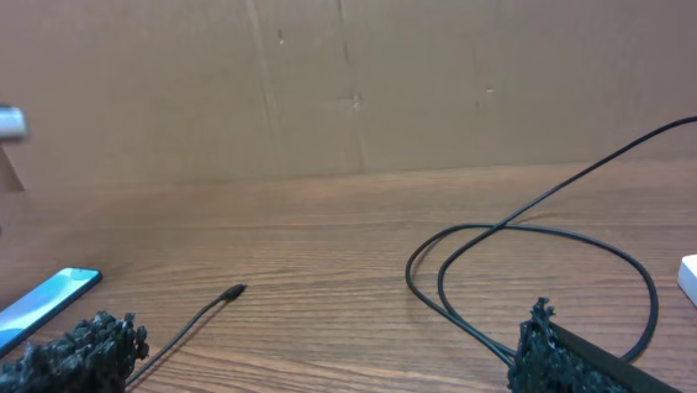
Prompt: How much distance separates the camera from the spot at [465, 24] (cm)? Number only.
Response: 53.3

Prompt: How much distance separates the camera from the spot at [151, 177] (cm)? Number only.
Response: 77.6

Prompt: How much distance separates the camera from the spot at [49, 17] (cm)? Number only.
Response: 67.3

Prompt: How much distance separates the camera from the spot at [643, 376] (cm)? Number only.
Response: 6.9

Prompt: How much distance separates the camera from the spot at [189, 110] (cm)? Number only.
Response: 68.9

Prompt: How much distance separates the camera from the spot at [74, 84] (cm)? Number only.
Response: 72.4

